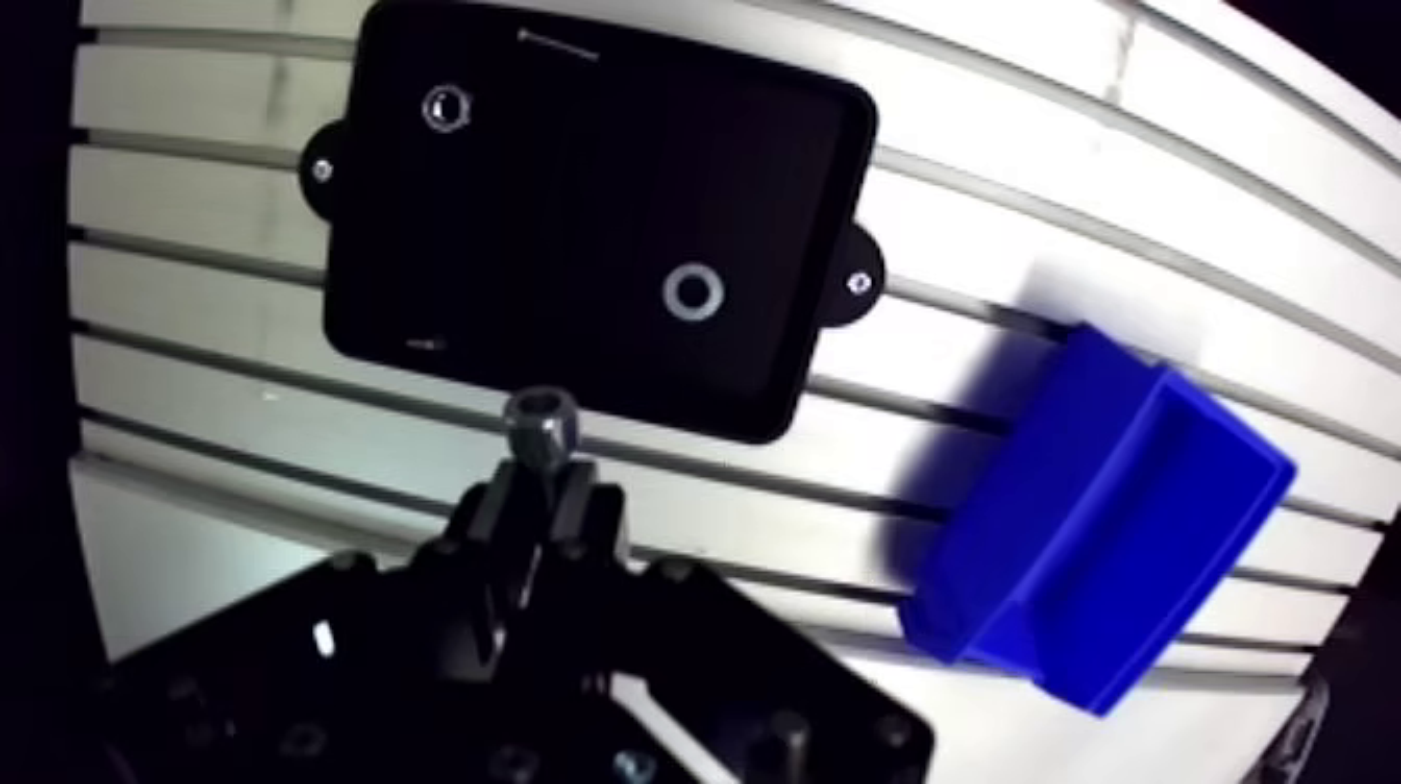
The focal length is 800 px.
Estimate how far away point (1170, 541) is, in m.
0.325
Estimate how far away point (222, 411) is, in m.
0.342
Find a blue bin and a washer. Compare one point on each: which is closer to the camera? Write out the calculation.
Blue bin: pixel (1131, 488), depth ≈ 35.6 cm
Washer: pixel (693, 270), depth ≈ 31.0 cm
Depths: 31.0 < 35.6
Answer: washer
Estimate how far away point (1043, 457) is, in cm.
31.1
